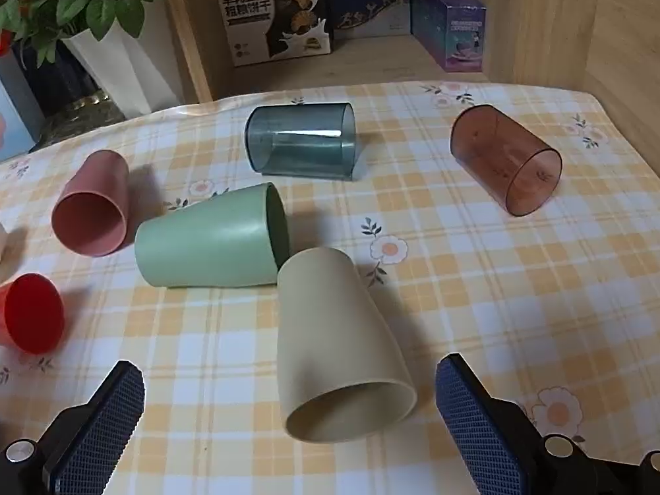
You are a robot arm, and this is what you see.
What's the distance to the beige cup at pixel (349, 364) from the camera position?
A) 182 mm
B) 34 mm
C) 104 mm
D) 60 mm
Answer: A
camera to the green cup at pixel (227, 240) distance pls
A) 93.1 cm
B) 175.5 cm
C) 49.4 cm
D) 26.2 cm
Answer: D
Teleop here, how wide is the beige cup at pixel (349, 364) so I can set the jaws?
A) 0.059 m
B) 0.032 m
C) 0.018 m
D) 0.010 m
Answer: A
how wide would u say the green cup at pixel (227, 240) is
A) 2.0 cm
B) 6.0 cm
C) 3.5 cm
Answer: B
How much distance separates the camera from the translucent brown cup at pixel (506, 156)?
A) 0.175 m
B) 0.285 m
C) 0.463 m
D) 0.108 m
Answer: B
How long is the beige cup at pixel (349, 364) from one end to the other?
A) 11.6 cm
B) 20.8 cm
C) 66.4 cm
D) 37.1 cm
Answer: A
